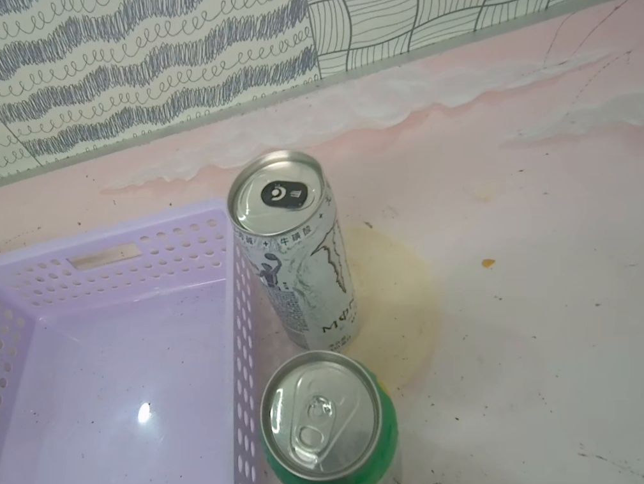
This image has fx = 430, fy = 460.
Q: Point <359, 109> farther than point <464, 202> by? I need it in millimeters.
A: about 90 mm
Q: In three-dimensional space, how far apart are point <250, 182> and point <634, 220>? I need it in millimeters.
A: about 278 mm
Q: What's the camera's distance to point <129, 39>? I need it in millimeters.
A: about 469 mm
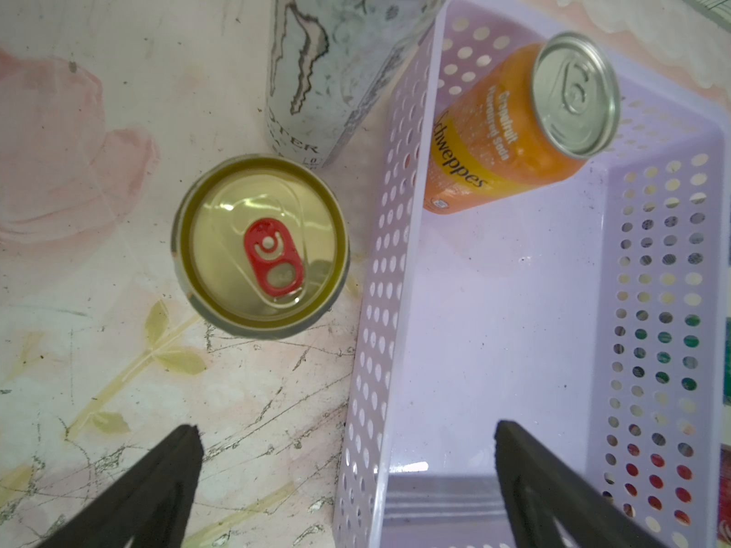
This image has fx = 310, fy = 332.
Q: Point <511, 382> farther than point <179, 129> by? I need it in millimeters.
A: about 82 mm
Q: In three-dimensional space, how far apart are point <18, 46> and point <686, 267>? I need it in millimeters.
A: about 475 mm
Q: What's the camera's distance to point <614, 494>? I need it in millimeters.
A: about 276 mm
